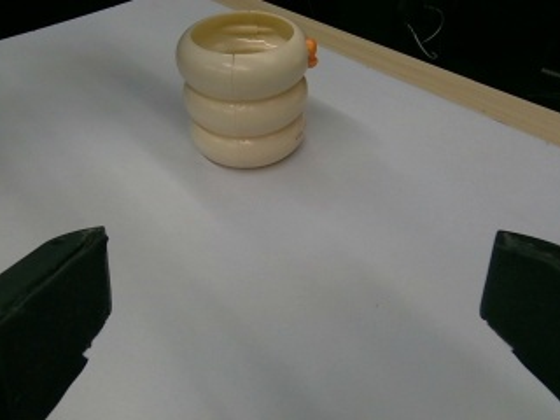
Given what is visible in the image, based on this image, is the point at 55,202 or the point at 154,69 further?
the point at 154,69

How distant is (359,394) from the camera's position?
20.5cm

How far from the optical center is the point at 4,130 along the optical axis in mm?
367

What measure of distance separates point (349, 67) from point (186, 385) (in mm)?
380

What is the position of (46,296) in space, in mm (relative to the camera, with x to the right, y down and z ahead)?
(-40, 15, 63)

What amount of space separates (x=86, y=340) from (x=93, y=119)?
0.358 meters

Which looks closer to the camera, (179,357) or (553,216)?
(179,357)

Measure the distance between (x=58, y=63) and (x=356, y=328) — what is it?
0.473 metres

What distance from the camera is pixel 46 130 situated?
36.7 centimetres

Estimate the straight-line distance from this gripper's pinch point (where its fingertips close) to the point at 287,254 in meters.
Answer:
0.156

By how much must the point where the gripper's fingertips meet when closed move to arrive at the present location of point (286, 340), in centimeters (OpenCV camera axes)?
(0.2, 7.0, 11.2)

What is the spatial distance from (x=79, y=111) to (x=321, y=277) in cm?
31.2

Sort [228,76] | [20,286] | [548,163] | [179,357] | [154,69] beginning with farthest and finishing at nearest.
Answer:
[154,69]
[548,163]
[228,76]
[179,357]
[20,286]

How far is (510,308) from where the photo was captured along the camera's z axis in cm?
8.4

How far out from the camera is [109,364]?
0.212 metres

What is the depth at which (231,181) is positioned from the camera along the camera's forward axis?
31.7cm

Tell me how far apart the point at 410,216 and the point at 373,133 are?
0.103m

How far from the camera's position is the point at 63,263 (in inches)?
2.74

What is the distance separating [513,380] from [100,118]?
0.399 meters

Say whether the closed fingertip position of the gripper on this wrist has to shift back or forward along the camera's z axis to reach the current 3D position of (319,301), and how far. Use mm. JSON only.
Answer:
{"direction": "forward", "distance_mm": 129}

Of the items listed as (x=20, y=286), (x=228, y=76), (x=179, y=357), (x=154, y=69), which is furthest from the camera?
(x=154, y=69)

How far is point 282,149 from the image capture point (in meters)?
0.318

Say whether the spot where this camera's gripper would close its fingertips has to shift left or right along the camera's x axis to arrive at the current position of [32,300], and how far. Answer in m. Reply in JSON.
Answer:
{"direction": "left", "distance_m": 0.042}

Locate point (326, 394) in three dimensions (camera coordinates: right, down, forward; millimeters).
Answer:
(25, 99, 205)

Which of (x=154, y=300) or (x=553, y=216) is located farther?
(x=553, y=216)

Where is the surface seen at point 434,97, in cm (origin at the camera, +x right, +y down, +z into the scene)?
(16.0, -11.7, 40.4)

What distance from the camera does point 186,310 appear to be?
0.237 m
